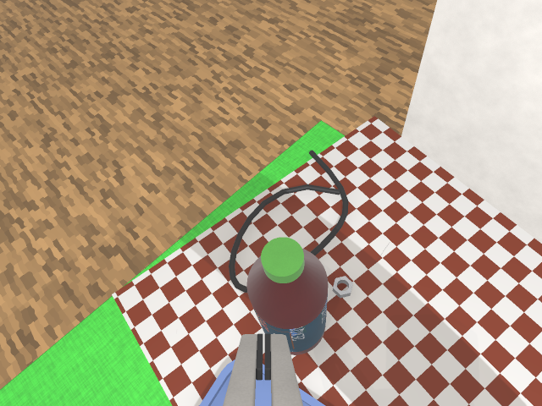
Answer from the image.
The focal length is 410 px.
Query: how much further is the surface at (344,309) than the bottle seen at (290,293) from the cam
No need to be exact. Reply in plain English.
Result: The gap is 0.13 m.
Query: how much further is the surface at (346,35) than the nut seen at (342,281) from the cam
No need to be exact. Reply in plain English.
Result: The gap is 1.43 m.
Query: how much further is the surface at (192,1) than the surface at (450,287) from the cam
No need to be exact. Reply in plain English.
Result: The gap is 1.71 m.
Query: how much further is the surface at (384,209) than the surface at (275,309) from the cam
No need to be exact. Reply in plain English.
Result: The gap is 0.18 m.
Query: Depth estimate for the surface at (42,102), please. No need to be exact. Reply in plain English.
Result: That's 1.84 m.
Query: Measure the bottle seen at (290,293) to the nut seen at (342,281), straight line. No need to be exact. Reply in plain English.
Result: My estimate is 0.16 m.
